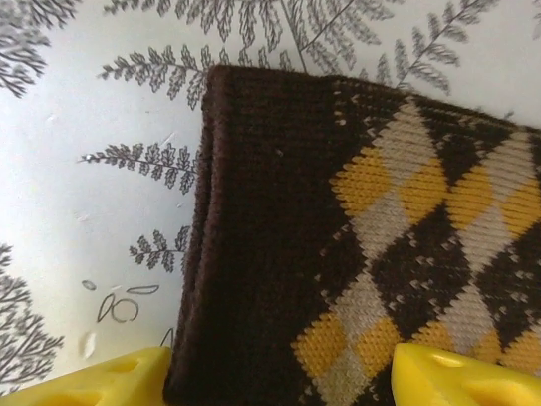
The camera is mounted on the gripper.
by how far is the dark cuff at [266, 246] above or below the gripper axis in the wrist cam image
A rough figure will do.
Up: 3 cm.
